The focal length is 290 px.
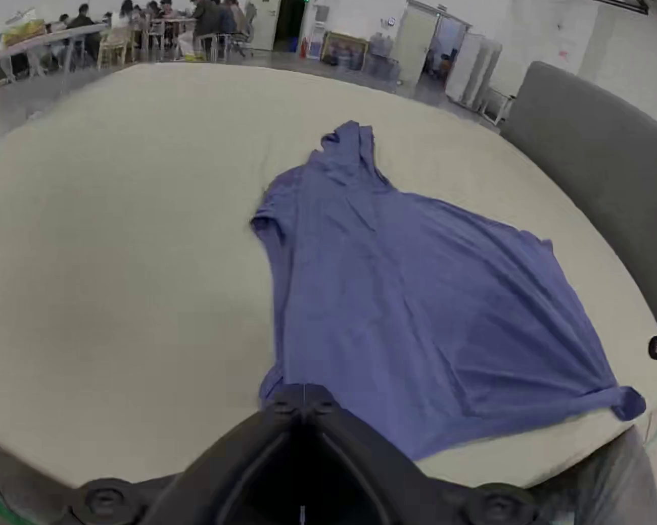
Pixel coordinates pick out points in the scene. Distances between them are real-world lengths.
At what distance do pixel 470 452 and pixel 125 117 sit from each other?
3.043 ft

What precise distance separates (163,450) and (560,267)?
0.73 meters

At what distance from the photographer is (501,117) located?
211.38 inches

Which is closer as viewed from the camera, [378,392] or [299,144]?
[378,392]

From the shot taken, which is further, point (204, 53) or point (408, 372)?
point (204, 53)

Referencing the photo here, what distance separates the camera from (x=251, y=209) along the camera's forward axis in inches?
15.11

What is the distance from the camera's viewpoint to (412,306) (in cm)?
32.8

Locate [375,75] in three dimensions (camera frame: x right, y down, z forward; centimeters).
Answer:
(110.5, -410.1, 543.3)

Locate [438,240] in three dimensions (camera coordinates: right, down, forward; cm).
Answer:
(17.6, -3.6, 43.6)

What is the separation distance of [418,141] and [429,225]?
460mm

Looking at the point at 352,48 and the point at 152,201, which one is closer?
the point at 152,201

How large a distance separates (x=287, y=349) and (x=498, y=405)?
0.25 metres

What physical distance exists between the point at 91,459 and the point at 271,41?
24.932 feet

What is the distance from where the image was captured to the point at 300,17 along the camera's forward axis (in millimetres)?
5226

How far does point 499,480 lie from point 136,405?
35.6cm

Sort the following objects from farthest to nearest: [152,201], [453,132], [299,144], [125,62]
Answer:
[125,62]
[453,132]
[299,144]
[152,201]

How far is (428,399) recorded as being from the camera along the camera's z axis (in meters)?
0.25

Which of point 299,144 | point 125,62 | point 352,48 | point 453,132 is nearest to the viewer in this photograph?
point 299,144

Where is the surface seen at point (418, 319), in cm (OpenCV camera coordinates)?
(10.3, 6.5, 31.6)

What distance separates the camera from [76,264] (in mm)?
253

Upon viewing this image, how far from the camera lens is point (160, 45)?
346.7 cm

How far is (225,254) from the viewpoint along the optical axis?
1.047 ft

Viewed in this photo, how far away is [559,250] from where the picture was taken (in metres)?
0.57
